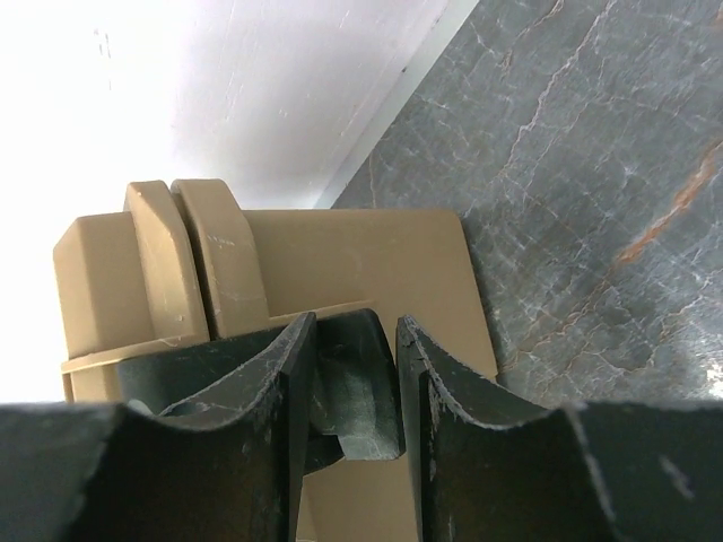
Tool tip moves 4 inches along its heading. Still short of the case seen at column 373, row 260 afterwards? True or false? -> False
How far should you strafe to line up with the case seen at column 373, row 260? Answer in a sentence. -> To line the gripper up with the case seen at column 373, row 260, it needs to move 0.4 inches right.
How far away from the fingertips is the black latch seen at column 359, row 395? Answer in a sentence. -> The distance from the fingertips to the black latch seen at column 359, row 395 is 0.9 inches.
